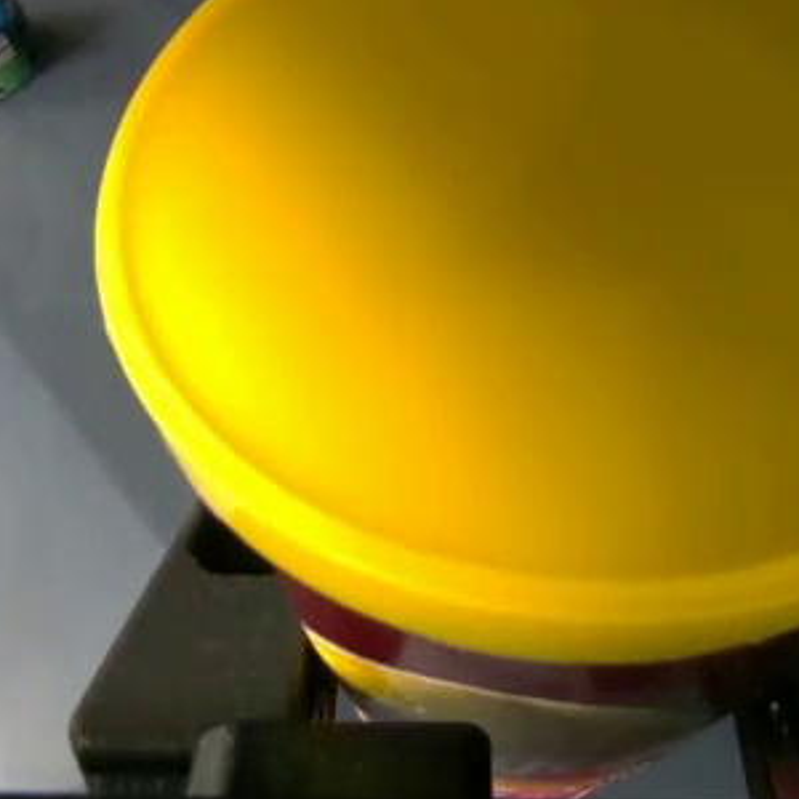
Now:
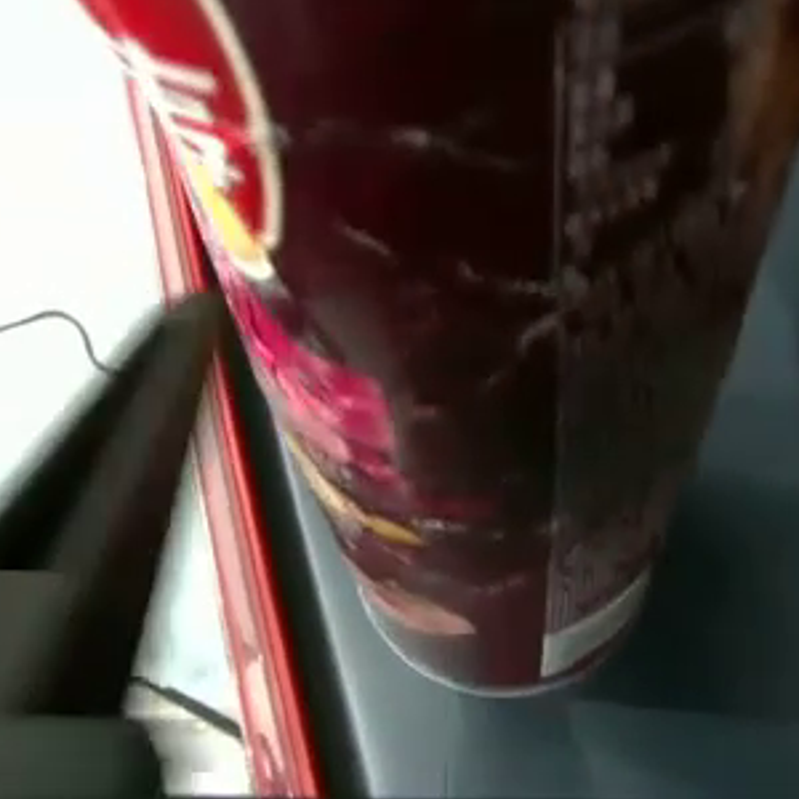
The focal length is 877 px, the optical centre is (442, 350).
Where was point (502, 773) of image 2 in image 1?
out of view
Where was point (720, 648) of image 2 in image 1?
out of view
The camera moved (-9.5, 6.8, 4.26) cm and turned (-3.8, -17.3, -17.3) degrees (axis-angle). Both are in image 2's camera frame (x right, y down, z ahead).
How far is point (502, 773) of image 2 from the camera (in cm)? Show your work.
In image 1: out of view, so can't triangulate
Depth by eye ≈ 16.2 cm
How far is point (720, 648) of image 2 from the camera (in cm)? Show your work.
In image 1: out of view, so can't triangulate
Depth by eye ≈ 17.1 cm
